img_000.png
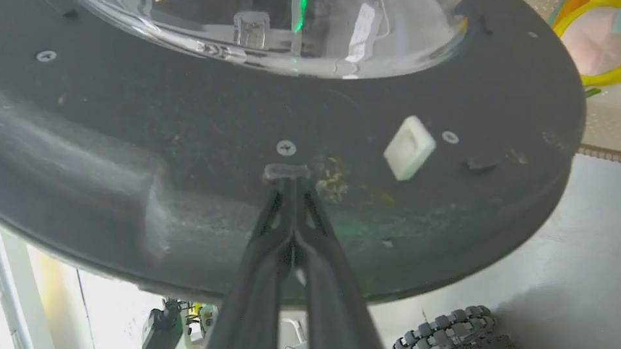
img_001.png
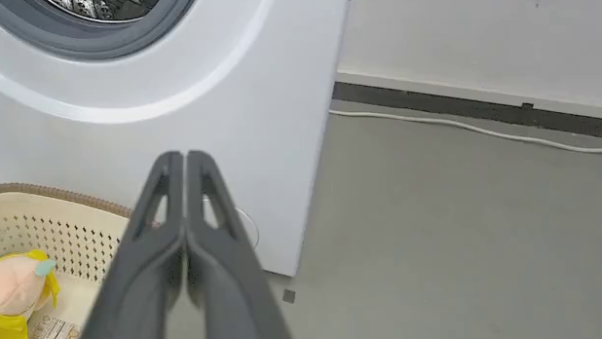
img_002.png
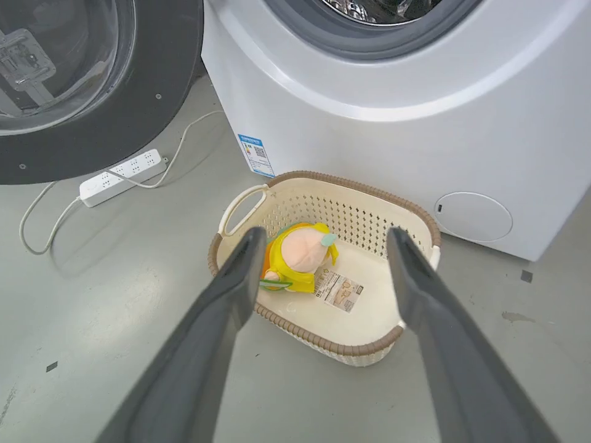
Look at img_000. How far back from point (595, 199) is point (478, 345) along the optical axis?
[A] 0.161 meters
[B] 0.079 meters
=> A
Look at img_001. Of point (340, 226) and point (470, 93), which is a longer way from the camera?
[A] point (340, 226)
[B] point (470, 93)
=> B
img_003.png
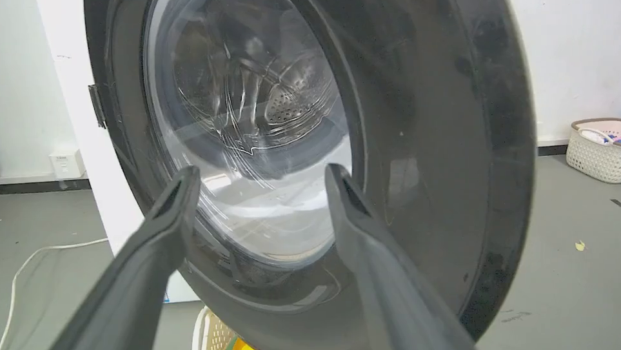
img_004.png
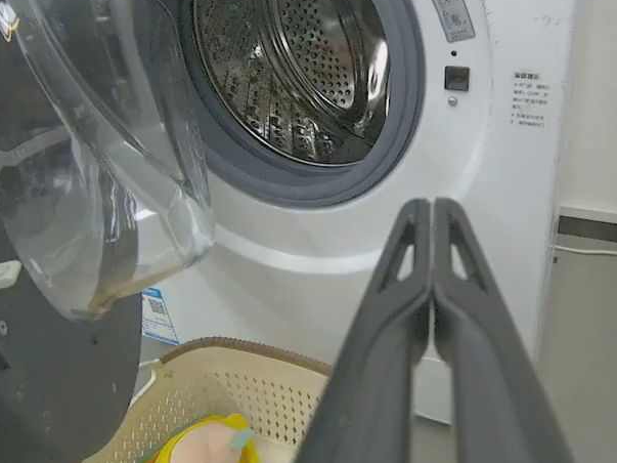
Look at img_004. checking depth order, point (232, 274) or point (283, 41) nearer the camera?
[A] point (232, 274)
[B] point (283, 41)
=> A
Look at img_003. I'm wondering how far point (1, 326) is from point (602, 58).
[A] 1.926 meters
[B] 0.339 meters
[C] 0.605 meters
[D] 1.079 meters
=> A
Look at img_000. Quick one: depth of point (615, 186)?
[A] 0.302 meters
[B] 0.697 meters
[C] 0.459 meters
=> C
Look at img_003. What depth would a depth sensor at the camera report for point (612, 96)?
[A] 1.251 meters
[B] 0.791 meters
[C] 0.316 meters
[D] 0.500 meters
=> A
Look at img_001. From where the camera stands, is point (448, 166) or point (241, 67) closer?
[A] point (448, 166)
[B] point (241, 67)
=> B
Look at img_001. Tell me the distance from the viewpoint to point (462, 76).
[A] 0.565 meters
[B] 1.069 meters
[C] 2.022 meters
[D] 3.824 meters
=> B
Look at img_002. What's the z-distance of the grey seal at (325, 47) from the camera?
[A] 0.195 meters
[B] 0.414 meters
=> B
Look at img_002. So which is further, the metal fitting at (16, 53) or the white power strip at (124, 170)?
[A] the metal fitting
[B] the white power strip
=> B
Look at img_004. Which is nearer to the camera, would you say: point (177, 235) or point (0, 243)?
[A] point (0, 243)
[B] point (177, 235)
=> A
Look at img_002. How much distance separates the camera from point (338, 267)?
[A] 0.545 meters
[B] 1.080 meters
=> A
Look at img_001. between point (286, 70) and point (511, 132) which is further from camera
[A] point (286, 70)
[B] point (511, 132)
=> B
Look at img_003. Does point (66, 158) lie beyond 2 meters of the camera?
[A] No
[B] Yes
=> A
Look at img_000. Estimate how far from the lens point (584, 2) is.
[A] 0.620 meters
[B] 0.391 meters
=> B
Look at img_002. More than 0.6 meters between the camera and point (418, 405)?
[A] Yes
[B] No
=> B
